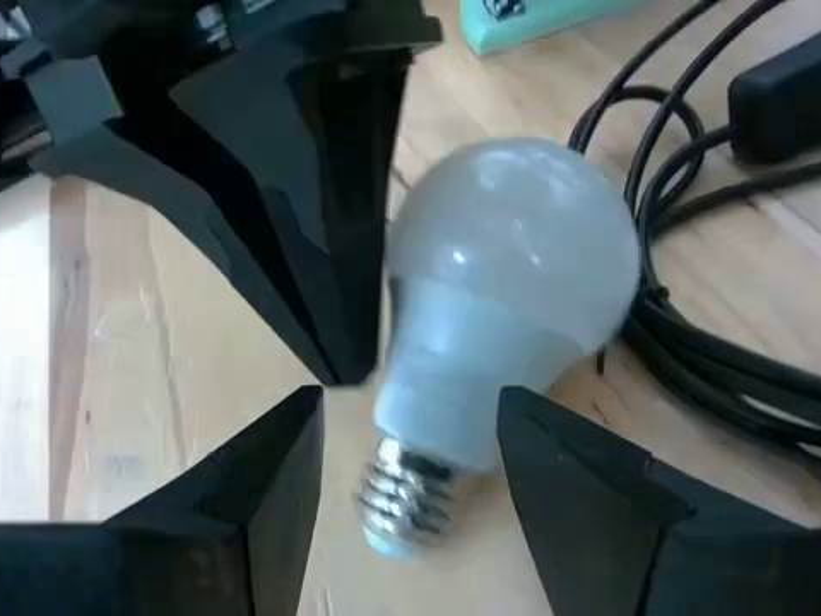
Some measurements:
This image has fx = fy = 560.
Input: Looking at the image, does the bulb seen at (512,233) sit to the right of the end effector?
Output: Yes
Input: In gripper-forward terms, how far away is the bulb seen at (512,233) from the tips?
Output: 1.3 cm
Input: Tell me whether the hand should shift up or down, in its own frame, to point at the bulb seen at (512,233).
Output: Up
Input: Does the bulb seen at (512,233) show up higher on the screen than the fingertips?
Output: Yes
